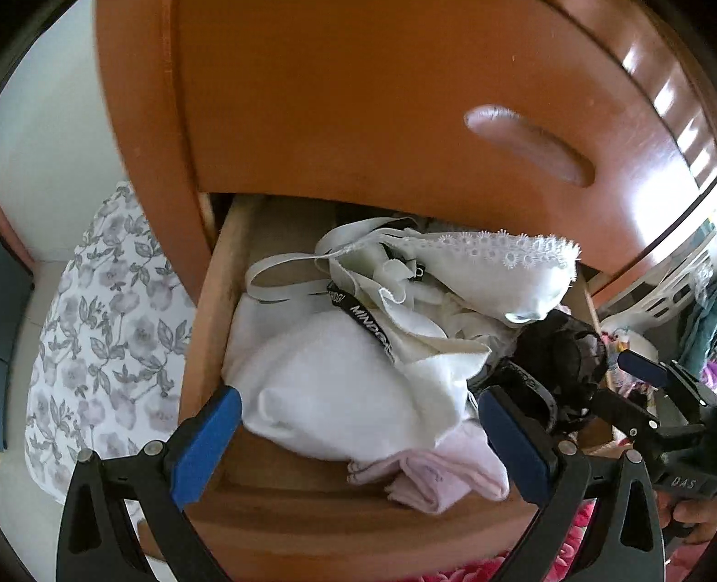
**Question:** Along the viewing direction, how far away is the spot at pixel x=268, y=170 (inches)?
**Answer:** roughly 5.3 inches

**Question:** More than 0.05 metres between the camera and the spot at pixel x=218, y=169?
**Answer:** yep

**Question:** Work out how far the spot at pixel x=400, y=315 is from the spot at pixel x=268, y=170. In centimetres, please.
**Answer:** roughly 10.5 centimetres

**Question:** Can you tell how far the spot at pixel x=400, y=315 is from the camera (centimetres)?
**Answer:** roughly 14.5 centimetres

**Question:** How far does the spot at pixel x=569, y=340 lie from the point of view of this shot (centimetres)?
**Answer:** roughly 18.0 centimetres

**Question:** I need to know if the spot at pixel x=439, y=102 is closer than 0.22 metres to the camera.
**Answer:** yep

